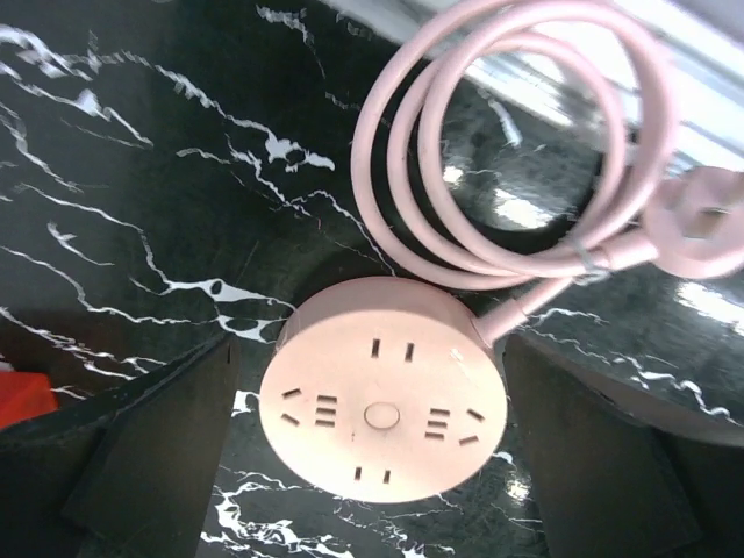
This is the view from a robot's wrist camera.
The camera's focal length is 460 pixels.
Question: If the pink plug tows the round pink socket behind it, which way is the pair heading in the image, left or right?
Answer: right

Question: From which side of the photo should a sideways-moving cover start so that the pink plug stays visible longer than the round pink socket, left or right?
Answer: left

